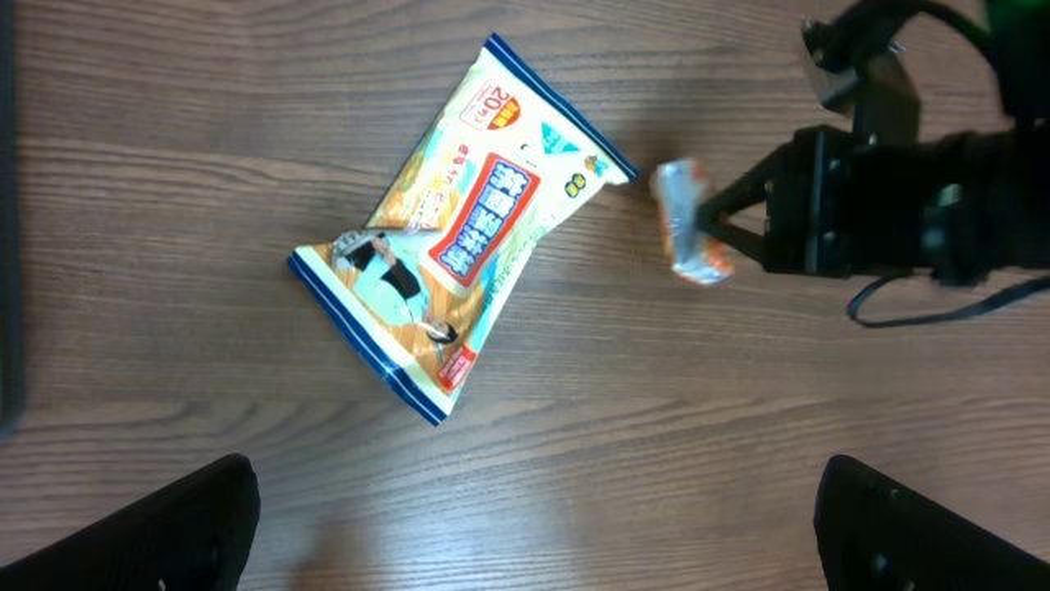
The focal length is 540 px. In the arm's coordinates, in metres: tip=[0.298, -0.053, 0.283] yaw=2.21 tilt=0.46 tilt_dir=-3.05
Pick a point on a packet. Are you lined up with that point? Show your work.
Packet: at (694, 251)
Going straight down, the gripper lands at: (426, 326)
Offset right in the image ~ 0.171 m
Offset up in the image ~ 0.047 m
Image right, in the arm's axes = (cos(yaw), sin(yaw)) = (cos(2.21), sin(2.21)) = (-0.597, 0.803)
Image up, in the arm's axes = (-sin(yaw), cos(yaw)) = (-0.803, -0.597)
Move = offset right * image right + offset up * image up = 0.171 * (-0.597, 0.803) + 0.047 * (-0.803, -0.597) = (-0.140, 0.109) m
New position = tip + move = (0.298, -0.053) + (-0.140, 0.109) = (0.158, 0.056) m
Distance to move = sqrt((-0.140)**2 + 0.109**2) = 0.177 m
Lined up (within 0.02 m)? 0.177 >= 0.02, so no
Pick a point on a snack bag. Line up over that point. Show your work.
Snack bag: at (410, 279)
Going straight down, the gripper lands at: (426, 326)
Offset right in the image ~ -0.009 m
Offset up in the image ~ 0.028 m
Image right, in the arm's axes = (cos(yaw), sin(yaw)) = (cos(2.21), sin(2.21)) = (-0.597, 0.803)
Image up, in the arm's axes = (-sin(yaw), cos(yaw)) = (-0.803, -0.597)
Move = offset right * image right + offset up * image up = -0.009 * (-0.597, 0.803) + 0.028 * (-0.803, -0.597) = (-0.017, -0.024) m
New position = tip + move = (0.298, -0.053) + (-0.017, -0.024) = (0.281, -0.077) m
Distance to move = sqrt((-0.017)**2 + (-0.024)**2) = 0.029 m
Lined up to begin with (within 0.02 m)? 0.029 >= 0.02, so no
